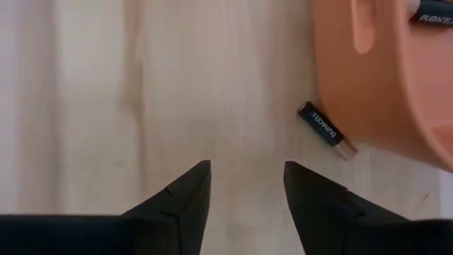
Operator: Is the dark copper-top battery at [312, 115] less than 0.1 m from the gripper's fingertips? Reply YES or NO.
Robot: YES
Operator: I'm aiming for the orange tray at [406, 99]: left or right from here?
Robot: Looks like right.
